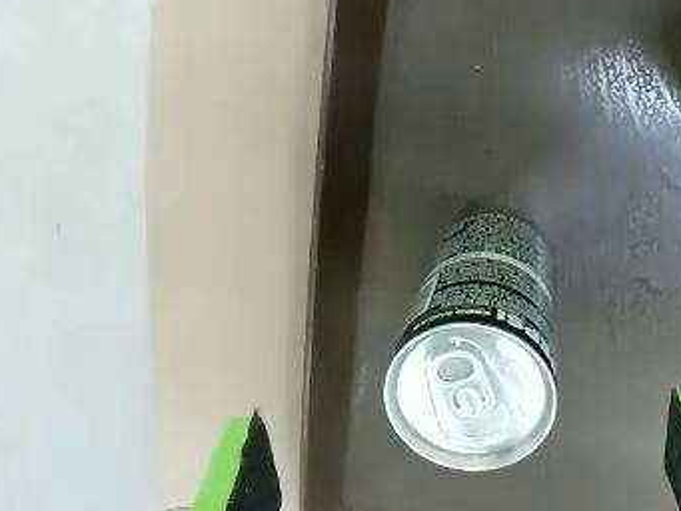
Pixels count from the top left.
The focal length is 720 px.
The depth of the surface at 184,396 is 15 inches.
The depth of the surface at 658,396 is 13 inches.
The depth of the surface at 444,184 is 12 inches.
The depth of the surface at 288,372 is 14 inches.
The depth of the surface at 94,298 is 45 inches.
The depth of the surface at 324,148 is 11 inches.
